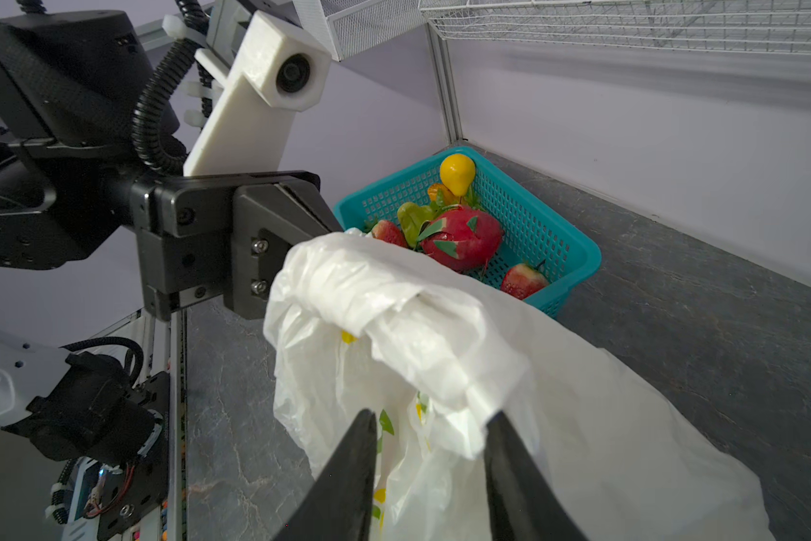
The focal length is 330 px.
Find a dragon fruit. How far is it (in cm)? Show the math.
Location: (460, 238)
Endpoints: (435, 219), (492, 256)
Size in the image = √((492 - 435)² + (256 - 219)²) = 68 px
Actual size ≈ 9.6 cm
Depth = focal length · actual size / size in the image = 330 · 9.6 / 68 = 46.6 cm
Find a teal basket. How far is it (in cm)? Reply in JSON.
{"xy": [541, 236], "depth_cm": 43.4}
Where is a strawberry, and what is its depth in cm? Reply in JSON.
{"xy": [525, 279], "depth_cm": 41.8}
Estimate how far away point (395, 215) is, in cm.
60.3
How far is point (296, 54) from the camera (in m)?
0.15
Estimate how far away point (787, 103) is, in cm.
34.7
